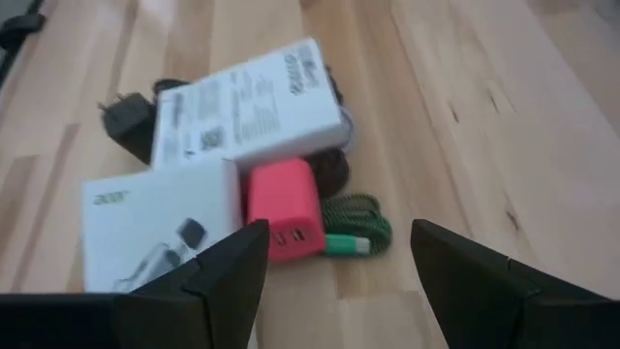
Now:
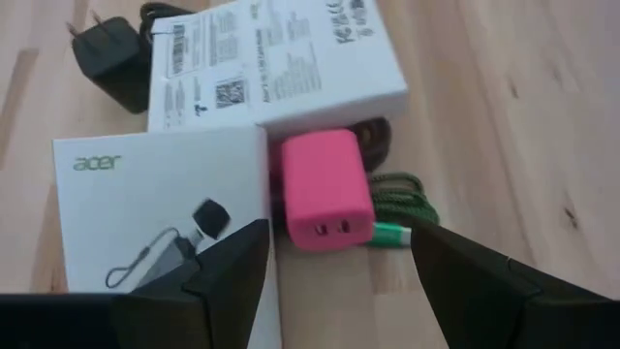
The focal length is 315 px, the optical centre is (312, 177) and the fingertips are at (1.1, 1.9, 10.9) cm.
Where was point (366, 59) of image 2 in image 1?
[312, 104]
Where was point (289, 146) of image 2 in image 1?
[255, 176]
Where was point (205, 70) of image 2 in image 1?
[195, 124]
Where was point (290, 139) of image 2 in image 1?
[256, 170]
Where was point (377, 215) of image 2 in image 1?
[334, 228]
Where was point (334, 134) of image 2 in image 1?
[290, 163]
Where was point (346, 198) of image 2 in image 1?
[298, 212]
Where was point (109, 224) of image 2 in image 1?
[118, 244]
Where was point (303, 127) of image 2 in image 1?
[265, 160]
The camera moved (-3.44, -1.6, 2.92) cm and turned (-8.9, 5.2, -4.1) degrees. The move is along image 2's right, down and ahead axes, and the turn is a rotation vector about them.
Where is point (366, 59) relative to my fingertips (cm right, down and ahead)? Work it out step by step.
Match in image 1: (312, 104)
Lens distortion: small
With the camera's turn undone = (312, 104) rotated by (8.9, -5.2, 4.1) degrees = (290, 49)
Parallax in x = 290 - 366 = -76 px
Pixels from centre = 290 - 312 = -22 px
Depth = (focal length · move right - pixels from centre · move ahead) / parallax = (315 · (-3.44) - (-22) · 2.92) / (-76) = (-1083.6 - (-64.24)) / (-76) = -1019.36 / (-76) = 13.4 cm
Right of the camera = (x - centre x) · depth / focal length = (366 - 312) · 13.4 / 315 = 2.3 cm
Down from the camera = (y - centre y) · depth / focal length = (59 - 177) · 13.4 / 315 = -5.0 cm
Offset = (right, down, depth) - fingertips = (2.3, -5.0, 13.4) - (1.1, 1.9, 10.9) = (1.2, -6.9, 2.5) cm
Would closing now pinch that exact spot? no
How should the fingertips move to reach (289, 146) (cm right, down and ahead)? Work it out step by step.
Match in image 1: (255, 176)
Lens distortion: small
With the camera's turn undone = (255, 176) rotated by (8.9, -5.2, 4.1) degrees = (226, 121)
Parallax in x = 226 - 289 = -63 px
Pixels from centre = 226 - 312 = -86 px
Depth = (focal length · move right - pixels from centre · move ahead) / parallax = (315 · (-3.44) - (-86) · 2.92) / (-63) = (-1083.6 - (-251.12)) / (-63) = -832.48 / (-63) = 13.2 cm
Right of the camera = (x - centre x) · depth / focal length = (289 - 312) · 13.2 / 315 = -1.0 cm
Down from the camera = (y - centre y) · depth / focal length = (146 - 177) · 13.2 / 315 = -1.3 cm
Offset = (right, down, depth) - fingertips = (-1.0, -1.3, 13.2) - (1.1, 1.9, 10.9) = (-2.1, -3.2, 2.3) cm
Would closing now pinch that exact spot? no
